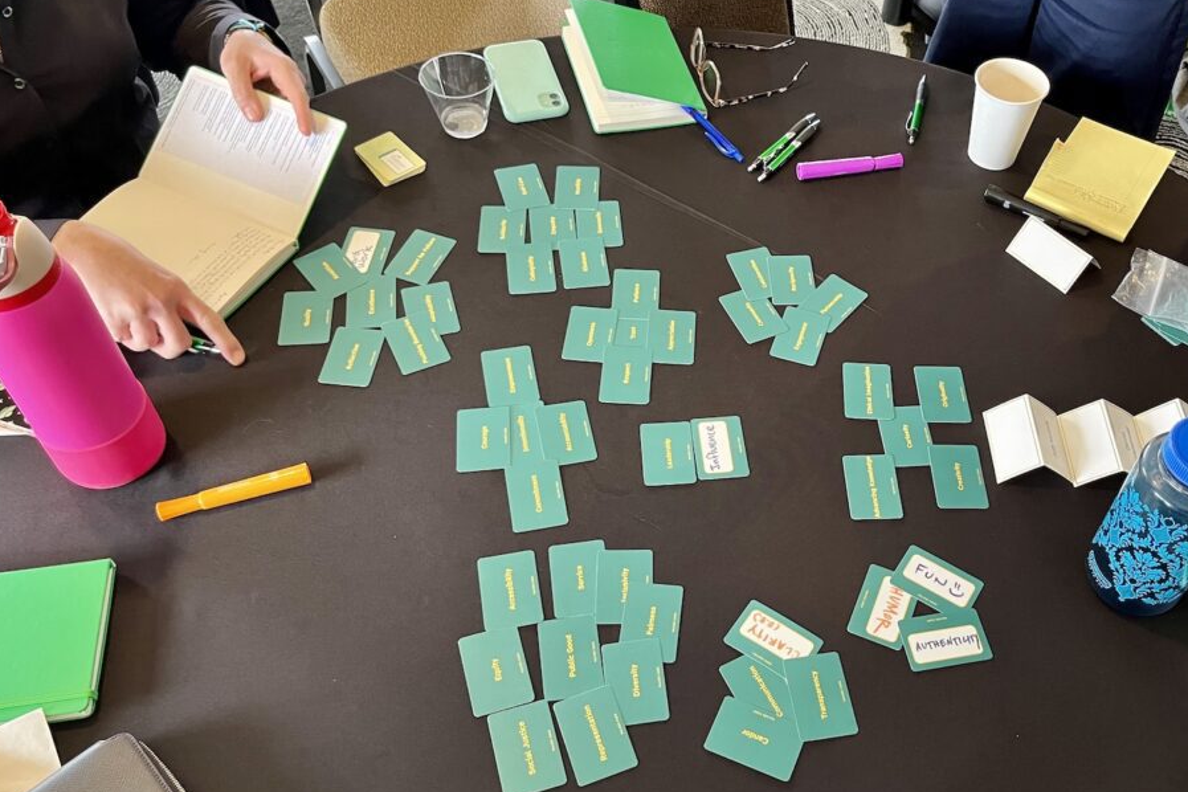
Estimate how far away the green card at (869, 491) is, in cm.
108.6
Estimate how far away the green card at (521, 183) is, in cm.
136.6
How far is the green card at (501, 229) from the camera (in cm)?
131.2
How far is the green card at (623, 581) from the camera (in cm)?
101.4
